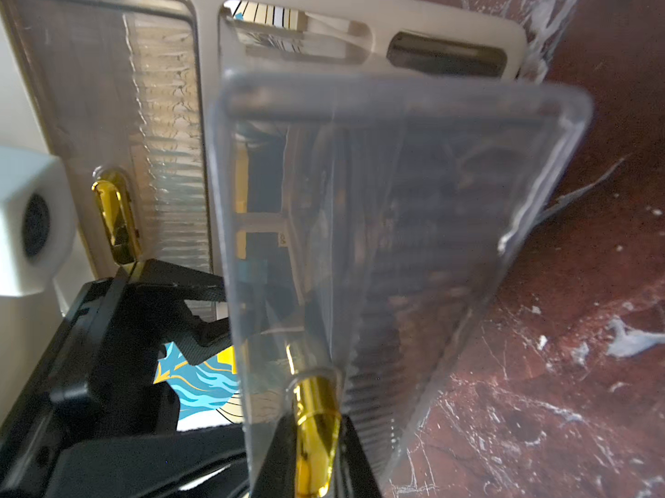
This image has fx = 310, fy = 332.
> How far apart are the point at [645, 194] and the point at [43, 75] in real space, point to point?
23.8 cm.
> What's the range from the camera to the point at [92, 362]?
11.1 cm.
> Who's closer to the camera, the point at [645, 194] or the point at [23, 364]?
The point at [23, 364].
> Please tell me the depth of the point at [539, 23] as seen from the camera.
16.5 cm.
